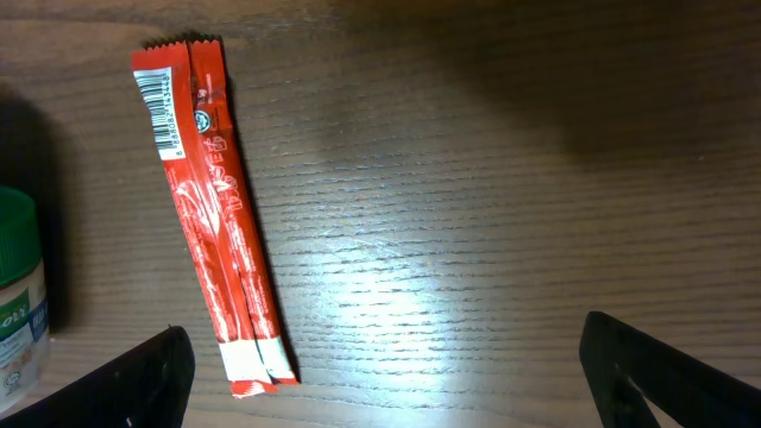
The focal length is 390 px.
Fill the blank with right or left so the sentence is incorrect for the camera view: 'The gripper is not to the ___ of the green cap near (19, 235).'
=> right
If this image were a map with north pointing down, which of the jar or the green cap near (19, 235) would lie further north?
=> the jar
